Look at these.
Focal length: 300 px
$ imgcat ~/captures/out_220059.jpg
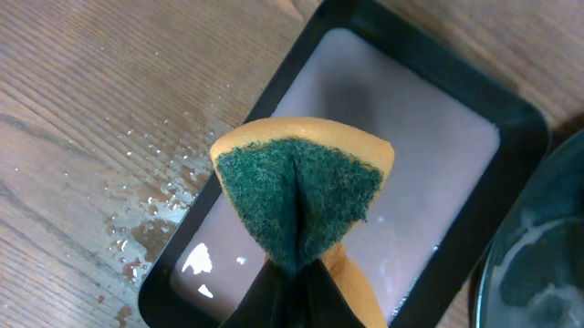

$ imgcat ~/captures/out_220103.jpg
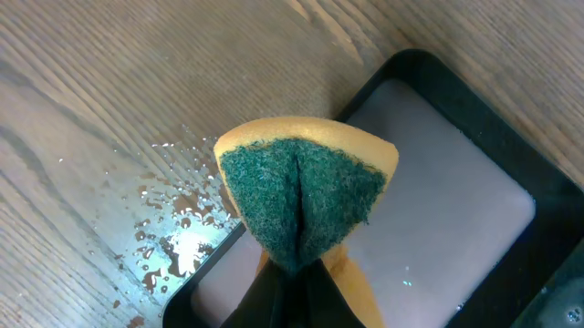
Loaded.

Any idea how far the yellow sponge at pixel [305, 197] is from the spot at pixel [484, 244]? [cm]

22.4cm.

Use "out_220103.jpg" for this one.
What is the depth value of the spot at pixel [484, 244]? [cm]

23.8cm.

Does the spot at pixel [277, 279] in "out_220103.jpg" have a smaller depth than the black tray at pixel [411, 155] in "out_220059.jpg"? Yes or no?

Yes.

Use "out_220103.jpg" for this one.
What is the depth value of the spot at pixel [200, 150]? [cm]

23.8cm.

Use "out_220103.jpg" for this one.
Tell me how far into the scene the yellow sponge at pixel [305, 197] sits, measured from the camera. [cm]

8.3cm.

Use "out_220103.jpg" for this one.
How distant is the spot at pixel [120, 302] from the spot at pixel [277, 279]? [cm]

22.0cm.

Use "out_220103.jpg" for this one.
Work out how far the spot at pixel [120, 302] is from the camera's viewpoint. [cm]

23.1cm.

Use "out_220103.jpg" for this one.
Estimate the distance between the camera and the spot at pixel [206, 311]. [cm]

22.8cm.

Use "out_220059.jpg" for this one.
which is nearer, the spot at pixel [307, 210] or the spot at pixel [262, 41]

The spot at pixel [307, 210].

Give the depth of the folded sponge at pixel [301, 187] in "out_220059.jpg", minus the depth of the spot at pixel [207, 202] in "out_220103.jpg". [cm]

-14.9cm.

